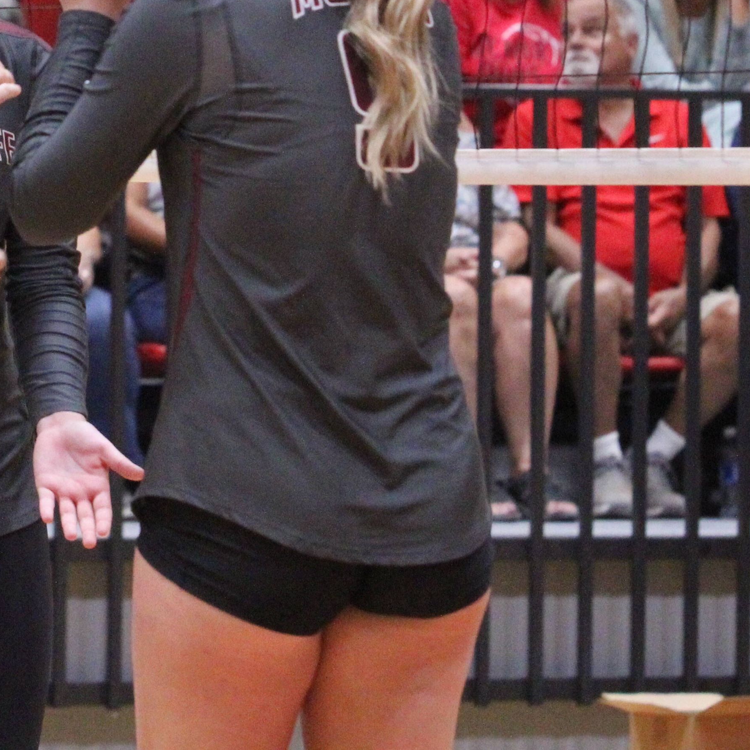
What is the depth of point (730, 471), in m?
10.148
